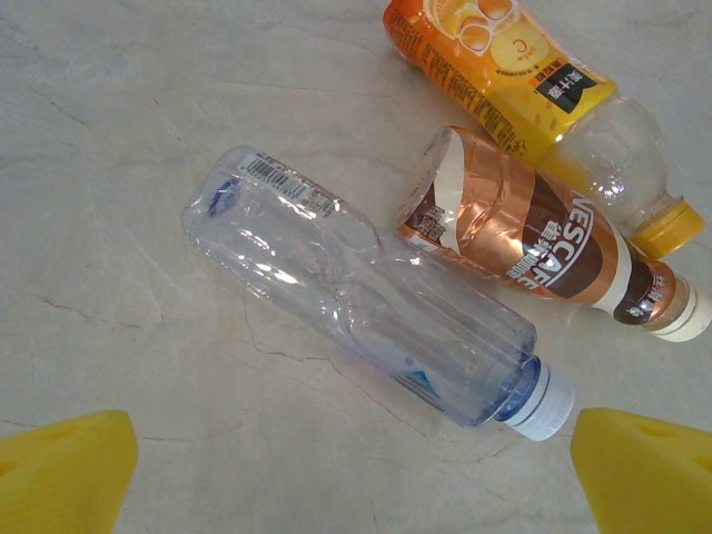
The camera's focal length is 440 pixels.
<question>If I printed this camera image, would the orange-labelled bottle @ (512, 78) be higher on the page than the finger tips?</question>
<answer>Yes.</answer>
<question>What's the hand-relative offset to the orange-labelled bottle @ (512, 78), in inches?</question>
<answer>3.3 inches to the right, 2.5 inches up and 6.8 inches forward in the gripper frame.</answer>
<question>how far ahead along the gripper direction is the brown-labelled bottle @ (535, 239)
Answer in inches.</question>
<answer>4.2 inches in the pointing direction.</answer>
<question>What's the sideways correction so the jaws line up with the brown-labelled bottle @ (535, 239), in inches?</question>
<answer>That's 3.2 inches to the right.</answer>
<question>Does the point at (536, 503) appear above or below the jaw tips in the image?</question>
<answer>The point at (536, 503) appears below the jaw tips in the image.</answer>
